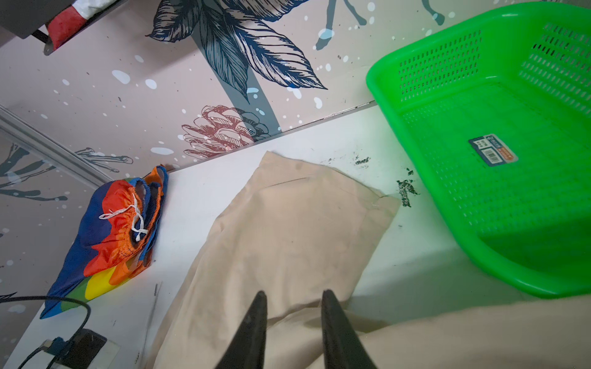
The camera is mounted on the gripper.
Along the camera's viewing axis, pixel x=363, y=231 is 306 mm out.
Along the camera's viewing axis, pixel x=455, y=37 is 340 mm out.
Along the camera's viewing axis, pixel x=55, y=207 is 591 mm out.
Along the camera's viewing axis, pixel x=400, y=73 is 374 mm out.
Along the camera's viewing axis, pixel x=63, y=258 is 584 mm out.
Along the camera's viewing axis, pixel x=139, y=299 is 386 mm out.
